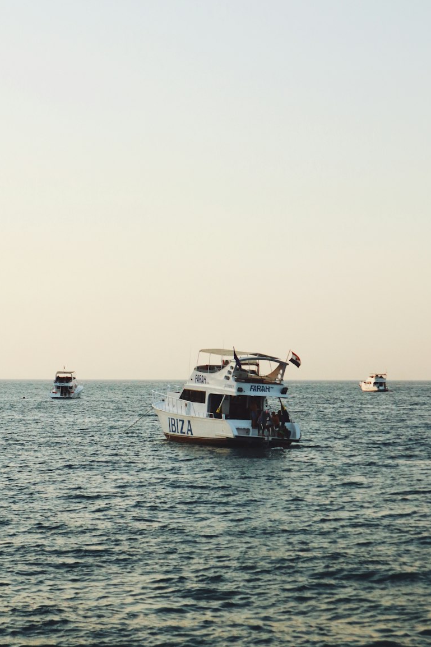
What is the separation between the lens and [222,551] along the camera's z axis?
22012 millimetres

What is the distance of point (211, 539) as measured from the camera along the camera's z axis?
77.7 feet

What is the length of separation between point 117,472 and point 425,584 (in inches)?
971

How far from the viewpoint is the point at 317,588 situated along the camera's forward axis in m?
18.1

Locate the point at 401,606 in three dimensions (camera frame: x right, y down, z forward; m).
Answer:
(4.46, 6.80, 16.69)

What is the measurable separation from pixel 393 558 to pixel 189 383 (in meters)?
28.0

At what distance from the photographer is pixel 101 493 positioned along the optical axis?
33.3 metres

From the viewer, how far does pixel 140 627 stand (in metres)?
15.4

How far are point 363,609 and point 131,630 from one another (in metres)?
5.50

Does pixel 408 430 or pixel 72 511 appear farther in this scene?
pixel 408 430

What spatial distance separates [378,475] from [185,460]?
39.7 ft

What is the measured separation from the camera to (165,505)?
29.9 meters

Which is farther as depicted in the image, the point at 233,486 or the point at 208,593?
the point at 233,486

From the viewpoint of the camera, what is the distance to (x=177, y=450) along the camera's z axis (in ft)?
161

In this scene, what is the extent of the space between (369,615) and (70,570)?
28.1ft

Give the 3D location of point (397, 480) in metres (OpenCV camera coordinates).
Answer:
(9.65, 8.34, 37.19)

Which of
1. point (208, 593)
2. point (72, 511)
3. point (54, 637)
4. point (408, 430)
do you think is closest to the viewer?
point (54, 637)

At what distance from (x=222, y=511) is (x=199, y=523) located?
2.46 metres

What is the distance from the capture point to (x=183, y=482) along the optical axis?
118 ft

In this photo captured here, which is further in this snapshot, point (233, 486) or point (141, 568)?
point (233, 486)

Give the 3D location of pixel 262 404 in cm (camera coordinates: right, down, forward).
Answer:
(312, 540, 4660)

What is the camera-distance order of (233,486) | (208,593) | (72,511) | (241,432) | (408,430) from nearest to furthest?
(208,593) → (72,511) → (233,486) → (241,432) → (408,430)

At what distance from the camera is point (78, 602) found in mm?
17046
